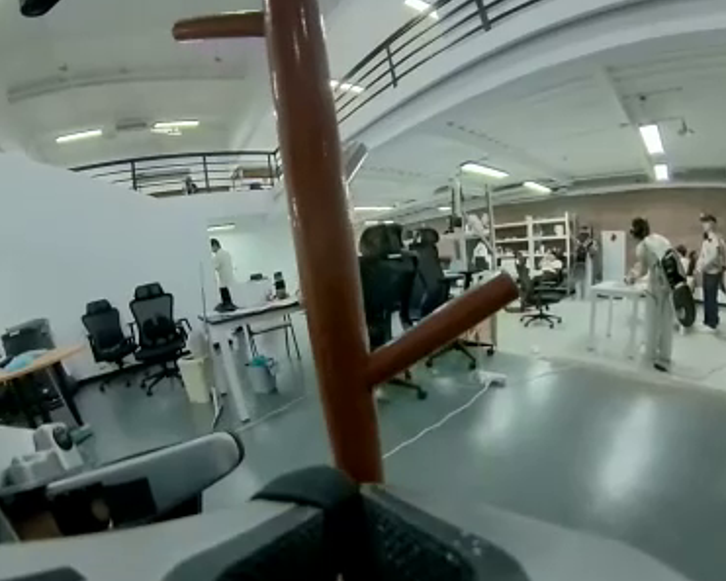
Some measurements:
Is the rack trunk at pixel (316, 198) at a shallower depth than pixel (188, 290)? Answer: yes
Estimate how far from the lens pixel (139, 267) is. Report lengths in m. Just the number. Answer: 3.59
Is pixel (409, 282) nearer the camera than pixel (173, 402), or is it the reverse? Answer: pixel (409, 282)
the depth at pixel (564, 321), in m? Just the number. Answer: 4.40
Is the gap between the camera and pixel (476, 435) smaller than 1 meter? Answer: no
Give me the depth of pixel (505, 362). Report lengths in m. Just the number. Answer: 2.45
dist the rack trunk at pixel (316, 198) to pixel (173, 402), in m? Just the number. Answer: 2.89
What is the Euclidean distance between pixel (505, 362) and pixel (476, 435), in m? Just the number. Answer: 1.19
